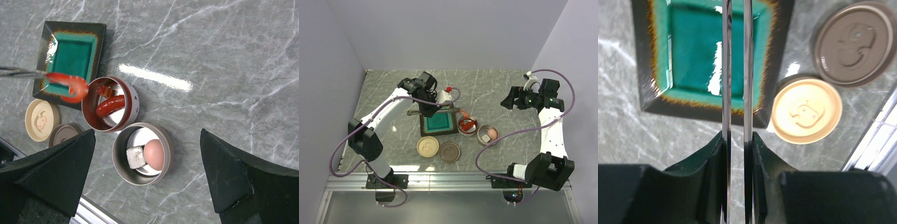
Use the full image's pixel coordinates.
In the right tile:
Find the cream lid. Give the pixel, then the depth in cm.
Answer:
[807, 110], 31.0 cm

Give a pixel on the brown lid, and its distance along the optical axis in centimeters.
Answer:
(854, 44), 26.4 centimeters

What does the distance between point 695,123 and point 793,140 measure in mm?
177

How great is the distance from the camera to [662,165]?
373mm

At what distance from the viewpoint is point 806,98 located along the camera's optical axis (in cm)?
30.0

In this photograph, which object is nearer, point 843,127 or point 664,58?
point 664,58

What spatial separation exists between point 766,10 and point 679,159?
30.7 centimetres

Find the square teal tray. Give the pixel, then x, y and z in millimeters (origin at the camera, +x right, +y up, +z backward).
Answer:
(642, 70), at (-153, 63, -265)

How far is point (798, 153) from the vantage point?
355 millimetres

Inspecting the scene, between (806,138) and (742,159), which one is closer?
(806,138)

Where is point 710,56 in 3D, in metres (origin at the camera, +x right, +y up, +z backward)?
(-0.053, 0.084, -0.271)

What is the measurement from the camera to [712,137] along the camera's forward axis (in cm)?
34.2

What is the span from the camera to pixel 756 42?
259 mm

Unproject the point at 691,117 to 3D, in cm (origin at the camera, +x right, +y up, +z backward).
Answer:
(-8.9, -0.8, -29.6)

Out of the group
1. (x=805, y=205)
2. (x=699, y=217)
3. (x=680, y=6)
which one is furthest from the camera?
(x=680, y=6)

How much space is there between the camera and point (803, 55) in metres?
0.277

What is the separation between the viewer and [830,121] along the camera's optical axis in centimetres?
31.1

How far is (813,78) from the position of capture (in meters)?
0.275

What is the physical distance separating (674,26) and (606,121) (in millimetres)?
222

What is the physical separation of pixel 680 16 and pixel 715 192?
0.243m
